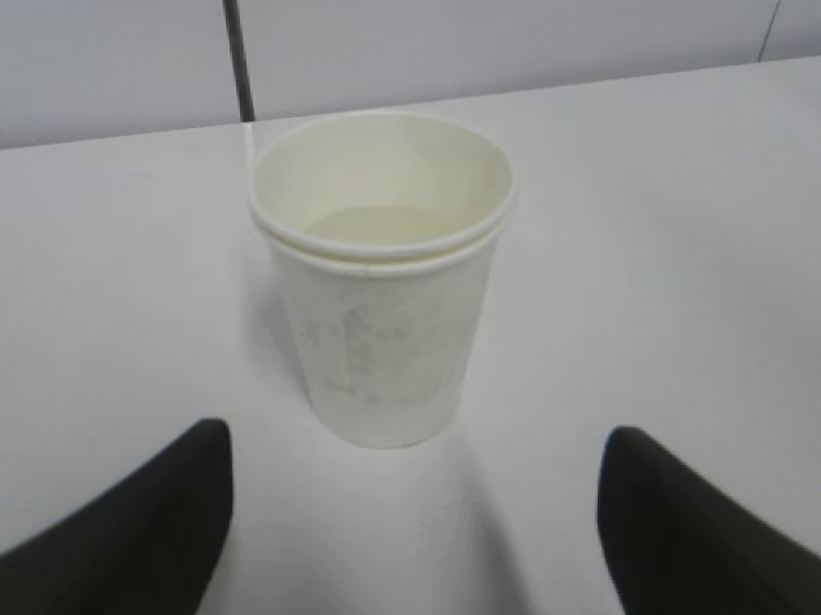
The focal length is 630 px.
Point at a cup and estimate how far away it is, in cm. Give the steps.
Location: (380, 208)
Endpoints: (318, 417), (403, 112)
Apparent span = sqrt((403 - 318)^2 + (417 - 112)^2) = 317 px
Actual span ≈ 9.8 cm
Distance = focal length * actual span / apparent span = 630 * 9.8 / 317 = 19.5 cm
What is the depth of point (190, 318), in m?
0.24
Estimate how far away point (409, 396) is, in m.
0.18
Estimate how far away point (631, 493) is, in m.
0.10
